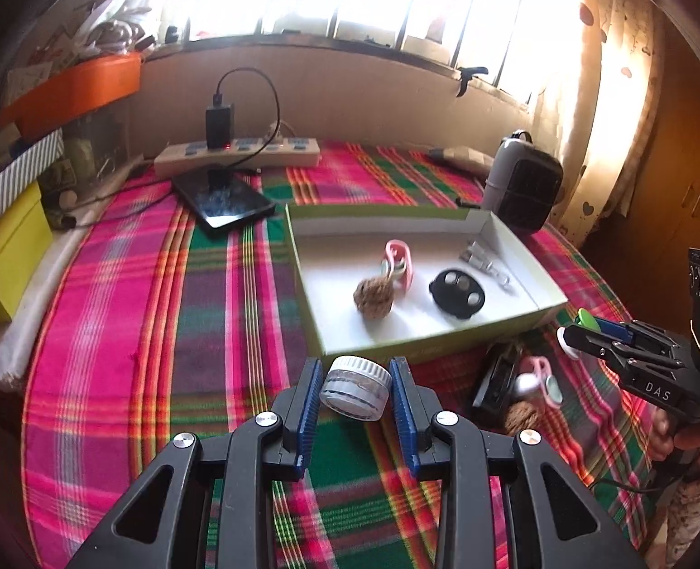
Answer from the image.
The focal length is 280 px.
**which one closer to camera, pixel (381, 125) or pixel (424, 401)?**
pixel (424, 401)

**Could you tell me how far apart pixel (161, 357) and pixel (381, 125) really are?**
~571 mm

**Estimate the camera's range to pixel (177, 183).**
~287 mm

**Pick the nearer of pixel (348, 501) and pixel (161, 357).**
pixel (348, 501)

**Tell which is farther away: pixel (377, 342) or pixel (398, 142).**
pixel (398, 142)

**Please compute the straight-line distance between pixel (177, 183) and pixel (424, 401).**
~356 mm

